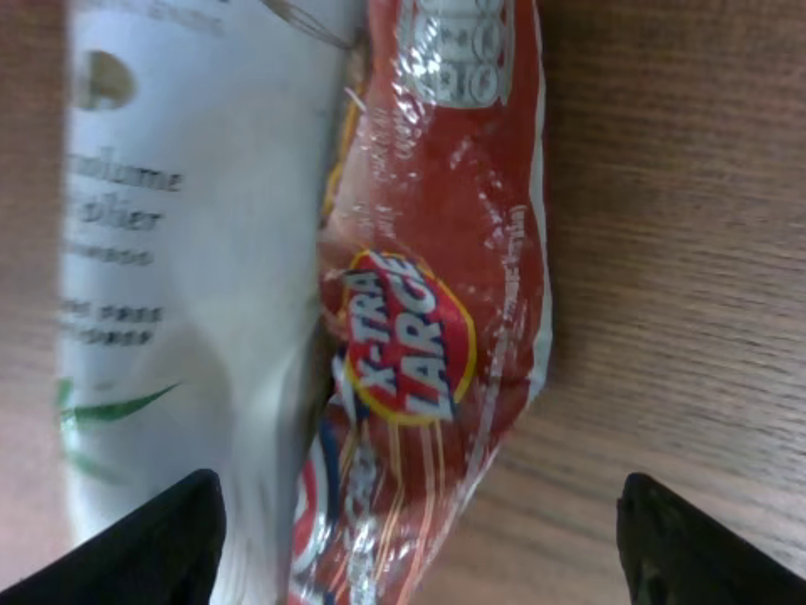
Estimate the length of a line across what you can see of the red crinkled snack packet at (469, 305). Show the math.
Physical span ≈ 3.8 cm
Edge pixels: (322, 293), (550, 313)
Span in the image = √((550 - 322)² + (313 - 293)²) = 229 px
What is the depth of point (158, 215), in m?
0.078
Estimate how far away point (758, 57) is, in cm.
8.6
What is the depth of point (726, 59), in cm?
8.8
